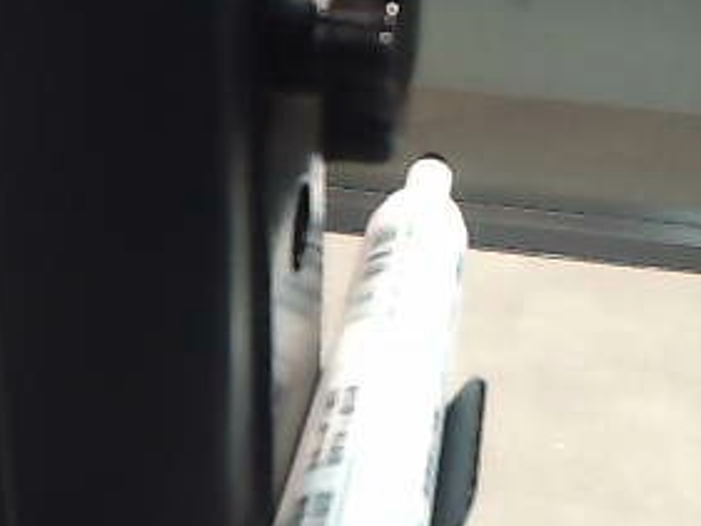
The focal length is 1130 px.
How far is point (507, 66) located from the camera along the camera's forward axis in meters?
1.656

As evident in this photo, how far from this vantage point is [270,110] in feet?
0.286

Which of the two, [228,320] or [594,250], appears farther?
[594,250]

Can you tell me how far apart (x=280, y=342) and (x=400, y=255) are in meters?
0.041

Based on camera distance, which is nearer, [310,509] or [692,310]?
[310,509]

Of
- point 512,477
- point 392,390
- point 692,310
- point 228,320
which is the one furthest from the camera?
point 692,310

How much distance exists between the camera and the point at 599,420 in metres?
1.491

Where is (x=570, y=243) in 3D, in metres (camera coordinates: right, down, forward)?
(0.347, -0.031, 1.779)

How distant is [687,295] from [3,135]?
1793 mm

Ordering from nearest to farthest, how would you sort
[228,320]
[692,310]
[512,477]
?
[228,320] < [512,477] < [692,310]

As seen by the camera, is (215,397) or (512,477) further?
(512,477)

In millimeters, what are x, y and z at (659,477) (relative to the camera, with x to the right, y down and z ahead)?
(381, 264, 1406)

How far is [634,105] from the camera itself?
5.471ft

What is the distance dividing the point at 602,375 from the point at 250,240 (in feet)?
5.069

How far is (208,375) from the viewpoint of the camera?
0.091m

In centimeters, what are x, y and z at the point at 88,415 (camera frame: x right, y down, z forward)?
(-2.1, 1.2, 9.5)

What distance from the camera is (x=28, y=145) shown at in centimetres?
8.4

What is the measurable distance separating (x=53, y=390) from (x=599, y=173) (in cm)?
169.4

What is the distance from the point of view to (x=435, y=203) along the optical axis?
0.510 ft

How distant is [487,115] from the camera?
1.701 metres

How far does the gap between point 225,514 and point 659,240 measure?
5.686ft

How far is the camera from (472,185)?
1767mm

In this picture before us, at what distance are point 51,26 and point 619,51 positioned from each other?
1629 mm
